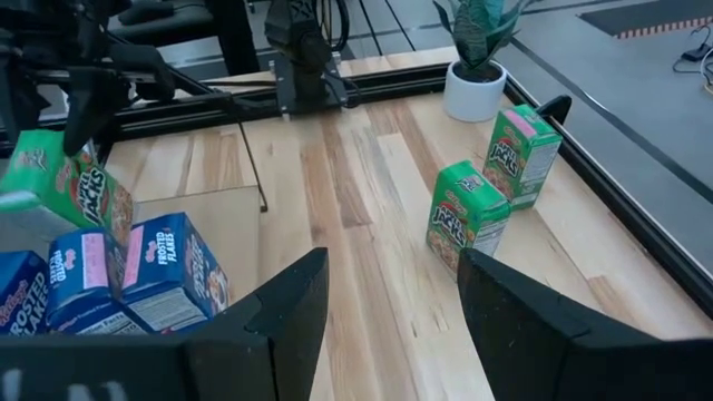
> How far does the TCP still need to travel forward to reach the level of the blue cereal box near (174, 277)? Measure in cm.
11.8 centimeters from the fingertips.
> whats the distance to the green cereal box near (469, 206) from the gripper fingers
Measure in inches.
Around 10.2 inches, I'd say.
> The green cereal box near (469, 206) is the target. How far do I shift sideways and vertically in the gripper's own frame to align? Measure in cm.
The gripper should go 9.4 centimeters right and 7.0 centimeters down.
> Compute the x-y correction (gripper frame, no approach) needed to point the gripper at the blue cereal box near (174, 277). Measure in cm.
To line the gripper up with the blue cereal box near (174, 277) in its own frame, it should move 14.0 centimeters left and 8.0 centimeters down.
